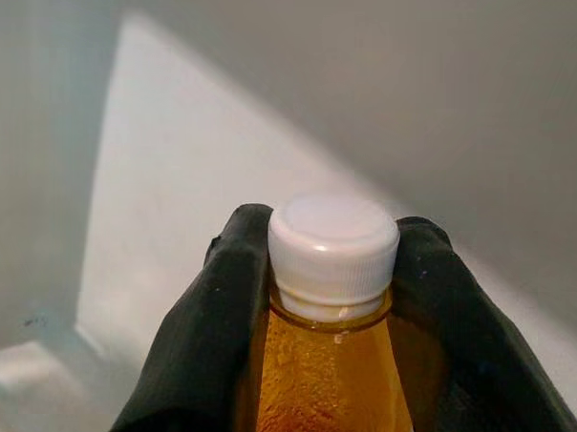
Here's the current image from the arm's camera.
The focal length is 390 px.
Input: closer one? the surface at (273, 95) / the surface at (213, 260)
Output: It's the surface at (213, 260).
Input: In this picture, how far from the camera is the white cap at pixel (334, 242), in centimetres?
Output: The depth is 7.0 centimeters.
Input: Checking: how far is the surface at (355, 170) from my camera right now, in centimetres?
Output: Somewhere near 12.9 centimeters.
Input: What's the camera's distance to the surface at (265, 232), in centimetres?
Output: Maybe 7.9 centimeters.
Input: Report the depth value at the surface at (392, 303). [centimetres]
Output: 7.6 centimeters, roughly.
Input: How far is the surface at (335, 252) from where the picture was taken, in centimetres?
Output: Roughly 6.9 centimeters from the viewpoint.
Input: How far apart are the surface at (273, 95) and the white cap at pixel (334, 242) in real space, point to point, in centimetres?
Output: 7.8 centimeters or so.
